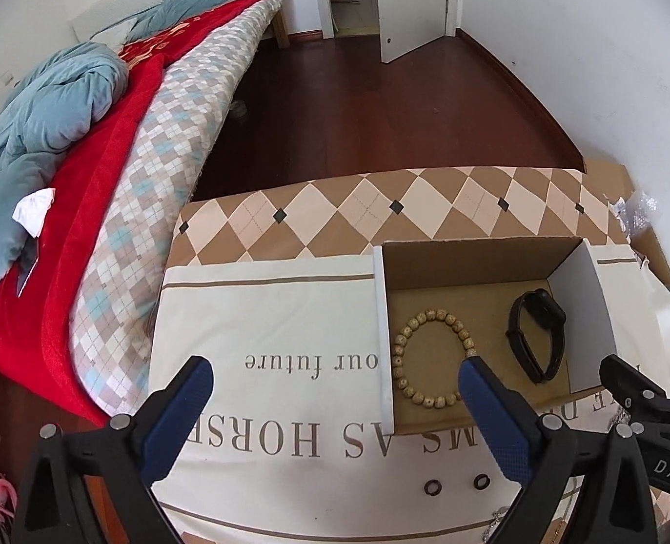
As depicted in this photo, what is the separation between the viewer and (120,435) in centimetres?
5.5

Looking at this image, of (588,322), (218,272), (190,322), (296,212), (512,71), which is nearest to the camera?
(588,322)

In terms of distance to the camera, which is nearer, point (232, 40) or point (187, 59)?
point (187, 59)

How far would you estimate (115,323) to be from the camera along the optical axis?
26.9 cm

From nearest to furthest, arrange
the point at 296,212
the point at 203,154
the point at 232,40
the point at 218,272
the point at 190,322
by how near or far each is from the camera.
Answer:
the point at 190,322
the point at 218,272
the point at 296,212
the point at 203,154
the point at 232,40

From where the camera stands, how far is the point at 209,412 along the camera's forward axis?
0.727 ft

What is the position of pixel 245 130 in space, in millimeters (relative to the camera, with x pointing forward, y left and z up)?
(1138, 381, 606)

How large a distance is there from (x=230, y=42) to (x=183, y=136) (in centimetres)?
49.2

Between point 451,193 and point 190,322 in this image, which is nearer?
point 190,322

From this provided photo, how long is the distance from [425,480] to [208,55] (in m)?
0.902

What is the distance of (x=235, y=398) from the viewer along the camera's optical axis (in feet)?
0.742

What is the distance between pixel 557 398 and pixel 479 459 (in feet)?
0.276

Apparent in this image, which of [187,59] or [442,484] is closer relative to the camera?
[442,484]

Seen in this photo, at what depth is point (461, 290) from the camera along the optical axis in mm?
247

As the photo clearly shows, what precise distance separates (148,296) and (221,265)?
0.122 metres

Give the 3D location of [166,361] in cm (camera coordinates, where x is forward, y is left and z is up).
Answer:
(24.7, 16.2, -8.6)

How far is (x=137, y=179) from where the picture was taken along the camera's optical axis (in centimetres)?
35.4

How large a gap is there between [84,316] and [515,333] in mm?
431

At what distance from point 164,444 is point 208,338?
0.659 feet

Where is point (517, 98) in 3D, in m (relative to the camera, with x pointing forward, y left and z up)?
(1.111, -0.917, 0.867)

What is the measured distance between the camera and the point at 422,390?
0.701 feet

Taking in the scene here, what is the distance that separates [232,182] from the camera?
988 millimetres

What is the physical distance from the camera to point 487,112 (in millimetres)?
1055
